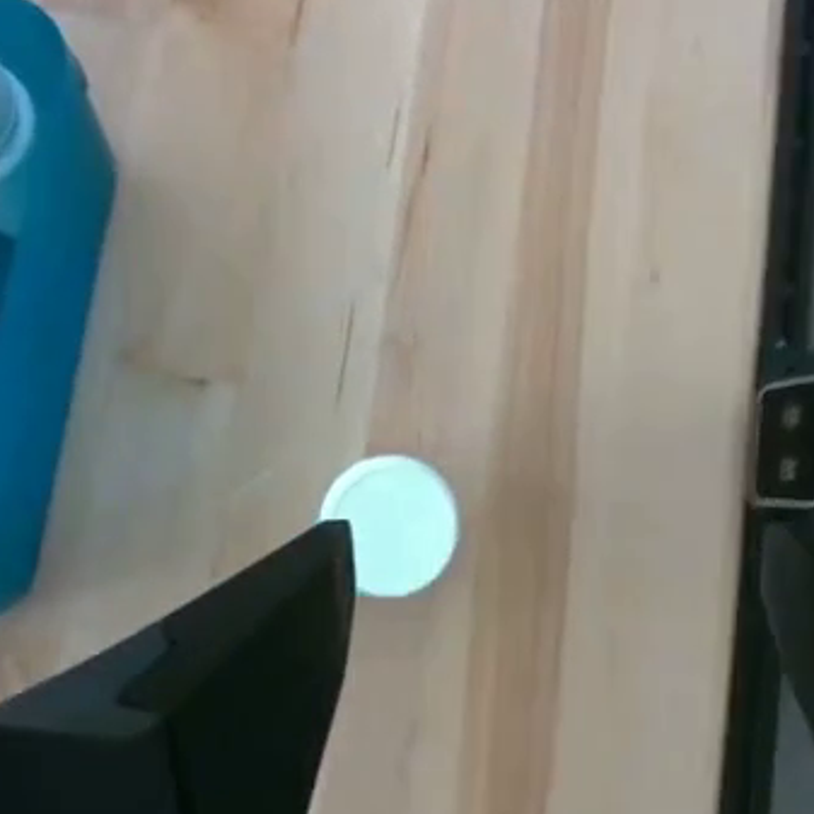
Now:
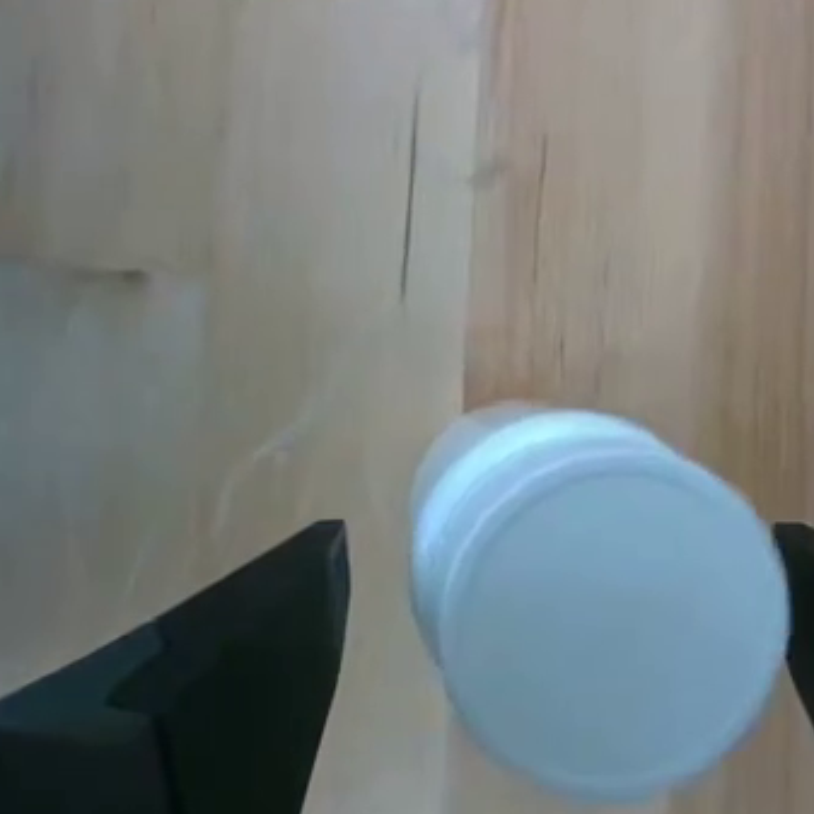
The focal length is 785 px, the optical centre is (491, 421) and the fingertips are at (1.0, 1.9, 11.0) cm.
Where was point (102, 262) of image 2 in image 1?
[188, 372]
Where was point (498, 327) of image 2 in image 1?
[386, 421]
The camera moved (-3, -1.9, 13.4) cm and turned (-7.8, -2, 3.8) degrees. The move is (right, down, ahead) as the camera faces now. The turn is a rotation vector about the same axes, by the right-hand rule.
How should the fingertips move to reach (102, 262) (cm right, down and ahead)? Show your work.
In image 1: (188, 372)
Lens distortion: small
Corrected for the turn = (188, 372) rotated by (7.8, 2, -3.8) degrees = (208, 284)
Disparity in x = 208 - 102 = 106 px
Pixels from centre = 208 - 491 = -283 px
Depth = (focal length * move right - pixels from centre * move ahead) / disparity = (785 * (-3) - (-283) * 13.4) / 106 = (-2355 - (-3792.2)) / 106 = 1437.2 / 106 = 13.6 cm
Right of the camera = (x - centre x) * depth / focal length = (102 - 491) * 13.6 / 785 = -6.7 cm
Down from the camera = (y - centre y) * depth / focal length = (262 - 421) * 13.6 / 785 = -2.8 cm
From the fingertips = (right, down, depth) - fingertips = (-6.7, -2.8, 13.6) - (1.0, 1.9, 11.0) = (-7.7, -4.7, 2.6) cm
Would the fingertips close on that exact spot? no
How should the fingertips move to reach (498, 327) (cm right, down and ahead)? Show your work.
In image 1: (386, 421)
Lens distortion: small
Corrected for the turn = (386, 421) rotated by (7.8, 2, -3.8) degrees = (410, 320)
Disparity in x = 410 - 498 = -88 px
Pixels from centre = 410 - 491 = -81 px
Depth = (focal length * move right - pixels from centre * move ahead) / disparity = (785 * (-3) - (-81) * 13.4) / (-88) = (-2355 - (-1085.4)) / (-88) = -1269.6 / (-88) = 14.4 cm
Right of the camera = (x - centre x) * depth / focal length = (498 - 491) * 14.4 / 785 = 0.1 cm
Down from the camera = (y - centre y) * depth / focal length = (327 - 421) * 14.4 / 785 = -1.7 cm
From the fingertips = (right, down, depth) - fingertips = (0.1, -1.7, 14.4) - (1.0, 1.9, 11.0) = (-0.9, -3.6, 3.4) cm
Would the fingertips close on that exact spot? no
